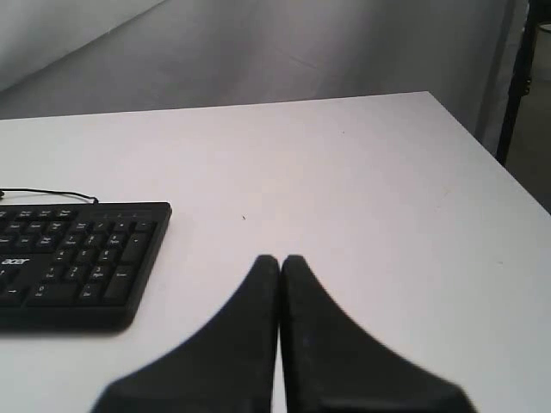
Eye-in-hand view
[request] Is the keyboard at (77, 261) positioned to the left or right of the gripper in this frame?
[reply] Left
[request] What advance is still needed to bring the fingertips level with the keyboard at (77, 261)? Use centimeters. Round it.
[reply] 19 cm
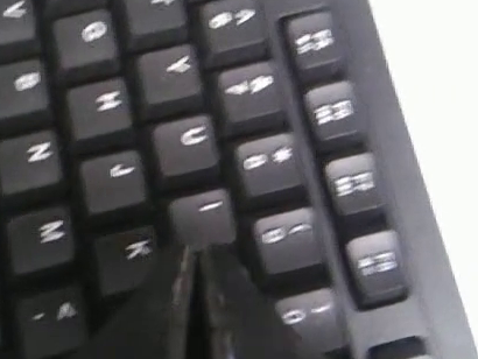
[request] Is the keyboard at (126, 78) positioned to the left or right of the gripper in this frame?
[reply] Left
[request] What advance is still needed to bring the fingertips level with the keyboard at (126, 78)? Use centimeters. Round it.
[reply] 4 cm
